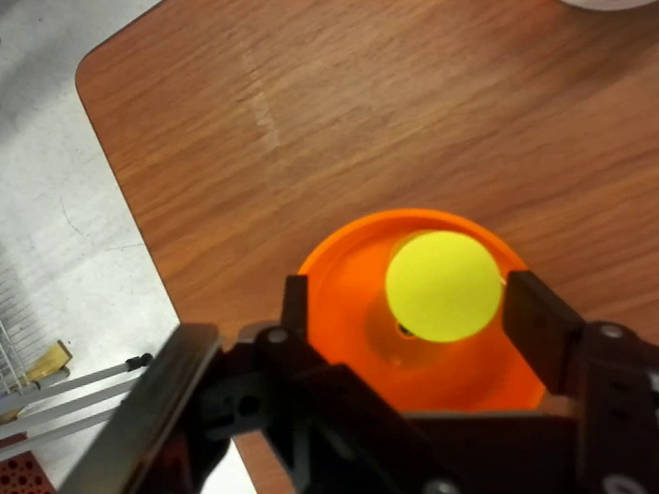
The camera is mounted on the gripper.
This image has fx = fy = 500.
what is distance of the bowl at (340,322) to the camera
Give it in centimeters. Estimated at 19.9 centimeters.
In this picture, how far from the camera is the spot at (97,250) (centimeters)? Approximately 110.6 centimeters.
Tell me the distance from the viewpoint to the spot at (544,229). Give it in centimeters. 19.1 centimeters from the camera.
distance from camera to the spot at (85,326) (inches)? Approximately 44.7 inches.
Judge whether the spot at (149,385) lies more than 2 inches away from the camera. Yes
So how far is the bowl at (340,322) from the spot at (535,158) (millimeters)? roughly 97 millimeters
